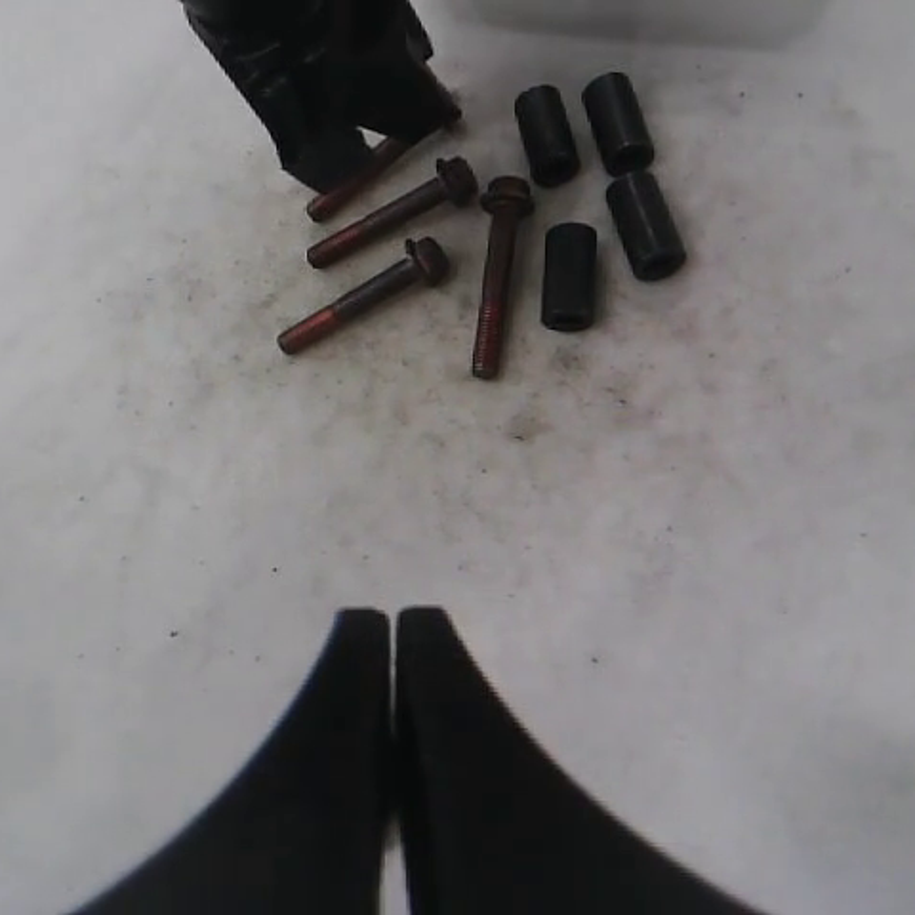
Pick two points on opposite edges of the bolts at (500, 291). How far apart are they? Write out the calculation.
Real span ≈ 7.3 cm
Endpoints: (494, 377), (510, 178)
Span in pixels = √((510 − 494)² + (377 − 178)²) = 200 px
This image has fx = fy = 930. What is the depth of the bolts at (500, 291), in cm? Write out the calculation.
Depth = focal length × real span ÷ span in pixels = 930 × 7.3 ÷ 200 = 33.9 cm
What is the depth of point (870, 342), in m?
0.283
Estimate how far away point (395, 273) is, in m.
0.351
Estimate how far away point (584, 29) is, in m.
0.367
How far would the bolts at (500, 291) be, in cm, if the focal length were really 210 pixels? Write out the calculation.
Depth = focal length × real span ÷ span in pixels = 210 × 7.3 ÷ 200 = 7.7 cm
